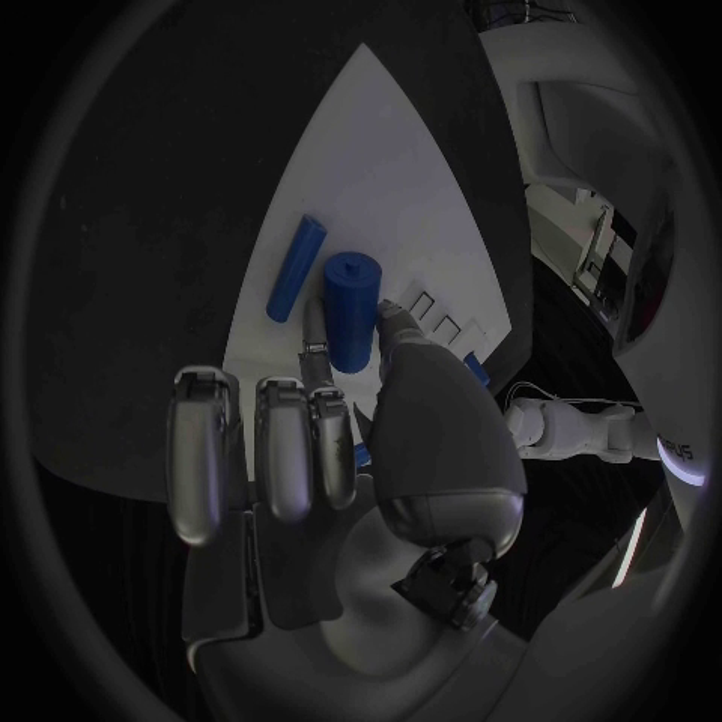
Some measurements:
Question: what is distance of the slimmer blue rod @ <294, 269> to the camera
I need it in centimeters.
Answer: approx. 10.1 centimetres

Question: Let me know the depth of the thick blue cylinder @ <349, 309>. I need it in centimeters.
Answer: approx. 10.9 centimetres

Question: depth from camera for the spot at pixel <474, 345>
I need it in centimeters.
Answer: approx. 26.4 centimetres

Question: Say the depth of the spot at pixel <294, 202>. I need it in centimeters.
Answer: approx. 9.1 centimetres

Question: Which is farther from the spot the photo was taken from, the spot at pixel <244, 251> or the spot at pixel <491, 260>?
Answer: the spot at pixel <491, 260>

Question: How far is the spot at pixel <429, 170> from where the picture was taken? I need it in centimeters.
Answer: approx. 10.4 centimetres

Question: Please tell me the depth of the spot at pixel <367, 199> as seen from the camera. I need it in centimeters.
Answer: approx. 10.4 centimetres

